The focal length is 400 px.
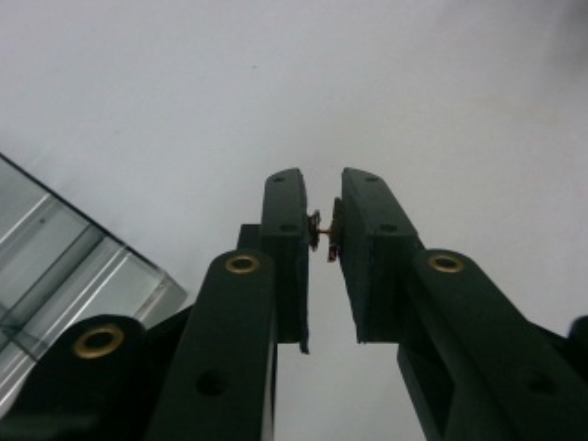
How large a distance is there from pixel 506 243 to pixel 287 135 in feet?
0.459

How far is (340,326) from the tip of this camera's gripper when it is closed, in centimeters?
9.8

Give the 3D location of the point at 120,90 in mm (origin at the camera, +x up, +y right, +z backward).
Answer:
(89, -120, -272)

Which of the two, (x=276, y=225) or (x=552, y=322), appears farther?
(x=552, y=322)

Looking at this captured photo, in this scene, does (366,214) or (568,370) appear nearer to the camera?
(568,370)

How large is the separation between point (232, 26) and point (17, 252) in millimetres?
209

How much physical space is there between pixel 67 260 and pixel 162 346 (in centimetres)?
18.1

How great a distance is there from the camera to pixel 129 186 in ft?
0.782

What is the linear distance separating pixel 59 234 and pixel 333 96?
186 millimetres

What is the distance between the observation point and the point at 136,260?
0.711 ft

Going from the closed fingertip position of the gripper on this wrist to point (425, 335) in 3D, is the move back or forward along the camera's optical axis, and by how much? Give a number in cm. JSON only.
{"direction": "back", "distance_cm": 3.9}

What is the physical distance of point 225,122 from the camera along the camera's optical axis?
0.256 metres

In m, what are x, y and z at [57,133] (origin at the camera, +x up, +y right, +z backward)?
(0.057, -0.155, -0.259)

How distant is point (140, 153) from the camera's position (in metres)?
0.249

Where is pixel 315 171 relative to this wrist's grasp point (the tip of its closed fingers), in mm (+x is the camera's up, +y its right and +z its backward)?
(35, 2, -125)

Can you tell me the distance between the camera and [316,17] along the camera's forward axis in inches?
11.58

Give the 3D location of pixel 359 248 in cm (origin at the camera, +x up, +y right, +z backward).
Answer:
(-0.7, 1.5, -9.2)

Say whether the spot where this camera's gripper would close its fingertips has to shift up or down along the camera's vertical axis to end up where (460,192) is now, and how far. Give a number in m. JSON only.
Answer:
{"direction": "up", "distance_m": 0.023}

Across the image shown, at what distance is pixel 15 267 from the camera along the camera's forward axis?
0.218 meters

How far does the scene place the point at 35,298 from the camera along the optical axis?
21.0 centimetres

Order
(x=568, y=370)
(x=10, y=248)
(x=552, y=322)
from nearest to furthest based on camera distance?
(x=568, y=370)
(x=552, y=322)
(x=10, y=248)

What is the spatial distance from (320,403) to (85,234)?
0.514 ft

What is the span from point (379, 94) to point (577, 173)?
0.126 metres

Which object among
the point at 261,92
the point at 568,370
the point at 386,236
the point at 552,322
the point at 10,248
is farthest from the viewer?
the point at 261,92

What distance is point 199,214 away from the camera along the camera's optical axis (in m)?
0.229

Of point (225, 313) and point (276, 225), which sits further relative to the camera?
point (276, 225)

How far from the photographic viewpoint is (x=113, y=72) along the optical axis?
280mm
